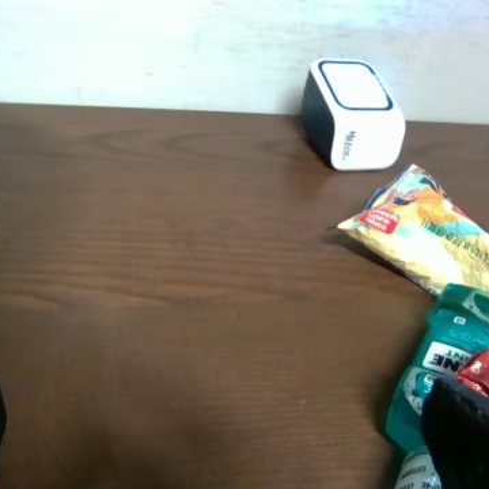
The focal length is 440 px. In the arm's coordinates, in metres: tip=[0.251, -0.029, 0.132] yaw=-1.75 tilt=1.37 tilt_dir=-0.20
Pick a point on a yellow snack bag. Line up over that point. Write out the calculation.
Yellow snack bag: pixel (480, 251)
Going straight down, the gripper lands: below the image
Offset right in the image ~ 0.208 m
Offset up in the image ~ 0.196 m
Image right, in the arm's axes = (cos(yaw), sin(yaw)) = (cos(-1.75), sin(-1.75)) = (-0.178, -0.984)
Image up, in the arm's axes = (-sin(yaw), cos(yaw)) = (0.984, -0.178)
Move = offset right * image right + offset up * image up = 0.208 * (-0.178, -0.984) + 0.196 * (0.984, -0.178) = (0.156, -0.240) m
Target = tip + move = (0.251, -0.029) + (0.156, -0.240) = (0.407, -0.269) m
Length of the move = sqrt(0.156**2 + (-0.240)**2) = 0.286 m
Lined up before the move (within 0.02 m)? 0.286 >= 0.02, so no
